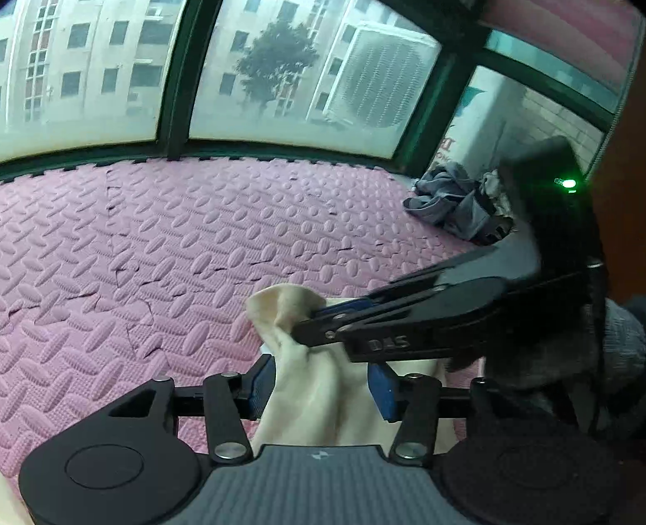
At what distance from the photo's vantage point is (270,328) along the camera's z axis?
22.3 centimetres

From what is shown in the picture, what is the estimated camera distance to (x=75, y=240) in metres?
0.235

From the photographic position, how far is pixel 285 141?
2.024 ft

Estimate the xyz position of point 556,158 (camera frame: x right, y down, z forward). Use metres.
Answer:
(0.091, -0.043, 0.092)

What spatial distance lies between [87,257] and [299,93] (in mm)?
499

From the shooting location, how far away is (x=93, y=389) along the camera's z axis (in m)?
0.144

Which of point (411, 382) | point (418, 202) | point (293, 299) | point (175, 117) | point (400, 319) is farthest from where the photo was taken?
point (418, 202)

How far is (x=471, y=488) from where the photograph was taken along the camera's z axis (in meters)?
0.041

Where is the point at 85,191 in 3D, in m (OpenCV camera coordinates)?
(-0.297, -0.096, 0.297)

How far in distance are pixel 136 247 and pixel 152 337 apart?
0.369ft

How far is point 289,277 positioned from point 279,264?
0.022m

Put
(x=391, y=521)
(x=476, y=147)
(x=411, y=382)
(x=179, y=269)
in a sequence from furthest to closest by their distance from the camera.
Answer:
(x=476, y=147)
(x=179, y=269)
(x=411, y=382)
(x=391, y=521)

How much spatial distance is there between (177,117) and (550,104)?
133.4 centimetres

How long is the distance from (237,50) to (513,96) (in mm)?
959

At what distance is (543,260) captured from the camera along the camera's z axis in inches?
4.22

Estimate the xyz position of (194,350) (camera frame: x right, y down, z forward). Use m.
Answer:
(-0.091, 0.061, 0.199)

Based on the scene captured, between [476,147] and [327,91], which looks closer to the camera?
[327,91]

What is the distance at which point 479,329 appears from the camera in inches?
4.39

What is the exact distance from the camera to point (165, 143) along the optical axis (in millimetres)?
440

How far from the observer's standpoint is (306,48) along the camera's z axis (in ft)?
1.612

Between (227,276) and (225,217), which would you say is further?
(225,217)

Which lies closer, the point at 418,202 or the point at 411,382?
the point at 411,382

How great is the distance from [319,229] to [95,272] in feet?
0.871
